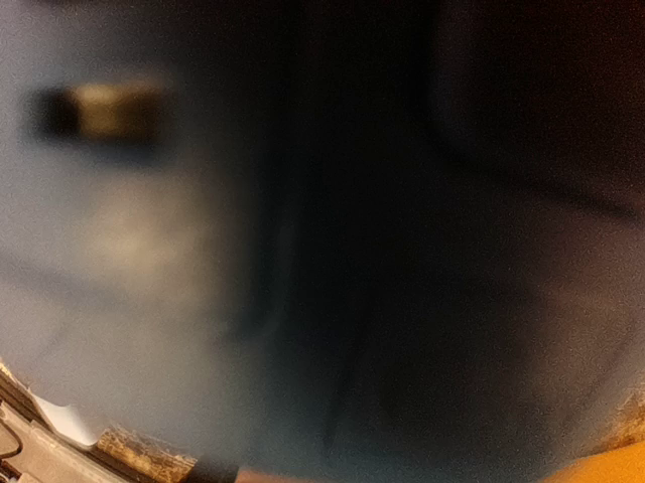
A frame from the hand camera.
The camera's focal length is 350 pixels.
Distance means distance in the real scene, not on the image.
> Can you estimate how far the point at (34, 420) is from the point at (129, 443)?
6.0 inches
> Where along the depth axis is the point at (151, 453), counting from the camera?
8.0 inches
> What's the camera depth reading for the point at (34, 420)?
9.4 inches
> How far away from the viewer does the point at (74, 426) sit?
6.4 inches
